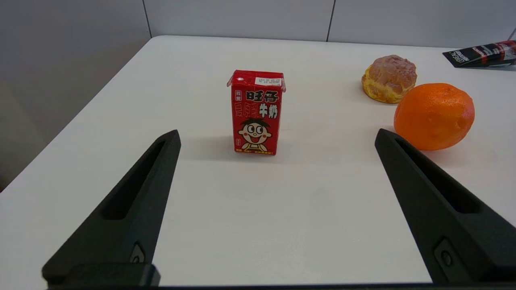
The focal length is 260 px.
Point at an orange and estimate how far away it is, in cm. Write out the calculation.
Location: (434, 116)
Opposite edges: (406, 93), (463, 137)
Size in pixels = √((463 - 406)² + (137 - 93)²) = 72 px
True size ≈ 7.4 cm
Distance = focal length × true size / size in pixels = 260 × 7.4 / 72 = 26.7 cm
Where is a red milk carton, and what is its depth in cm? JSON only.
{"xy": [259, 88], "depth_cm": 24.3}
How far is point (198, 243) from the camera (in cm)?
21.3
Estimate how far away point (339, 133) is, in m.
0.331
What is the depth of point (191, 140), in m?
0.311
